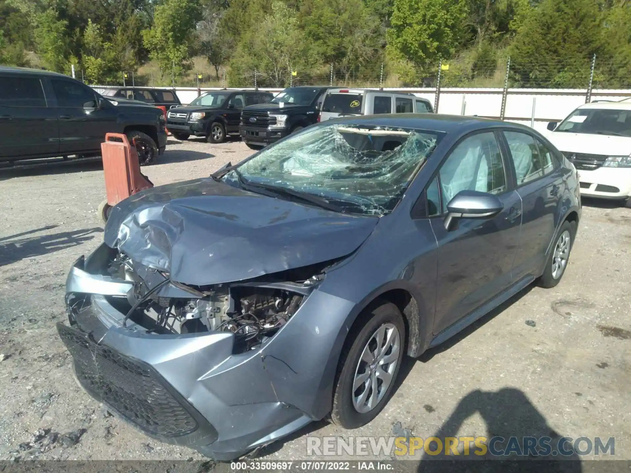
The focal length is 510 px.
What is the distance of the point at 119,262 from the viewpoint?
3.29 meters

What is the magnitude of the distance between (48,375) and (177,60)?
4389 cm

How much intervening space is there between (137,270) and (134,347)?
0.63m

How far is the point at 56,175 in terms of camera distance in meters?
10.6

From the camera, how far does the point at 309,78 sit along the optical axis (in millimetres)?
33750

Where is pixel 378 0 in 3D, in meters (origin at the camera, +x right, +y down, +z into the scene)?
(4.92, -18.47, 39.81)

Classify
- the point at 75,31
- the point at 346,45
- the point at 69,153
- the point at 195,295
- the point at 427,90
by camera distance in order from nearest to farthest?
the point at 195,295 → the point at 69,153 → the point at 427,90 → the point at 346,45 → the point at 75,31

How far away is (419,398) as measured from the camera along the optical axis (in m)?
3.29

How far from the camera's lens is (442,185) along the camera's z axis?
11.1ft

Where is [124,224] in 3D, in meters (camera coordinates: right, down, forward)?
(-1.19, -0.07, 3.17)

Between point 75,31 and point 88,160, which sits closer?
point 88,160

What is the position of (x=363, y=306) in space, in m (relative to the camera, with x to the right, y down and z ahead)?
(0.25, 0.36, 2.62)

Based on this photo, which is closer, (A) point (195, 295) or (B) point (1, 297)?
(A) point (195, 295)

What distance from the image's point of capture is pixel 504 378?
3.56 metres

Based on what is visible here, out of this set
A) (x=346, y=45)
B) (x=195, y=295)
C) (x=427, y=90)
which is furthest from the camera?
(x=346, y=45)

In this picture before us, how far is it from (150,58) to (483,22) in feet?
97.3

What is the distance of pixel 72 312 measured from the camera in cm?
303

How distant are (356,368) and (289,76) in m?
33.5

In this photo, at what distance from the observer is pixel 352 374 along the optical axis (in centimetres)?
270

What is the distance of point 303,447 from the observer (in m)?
2.81

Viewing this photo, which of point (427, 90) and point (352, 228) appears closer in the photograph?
point (352, 228)

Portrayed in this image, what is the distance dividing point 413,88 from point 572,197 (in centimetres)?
2124

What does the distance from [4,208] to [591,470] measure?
26.2 feet
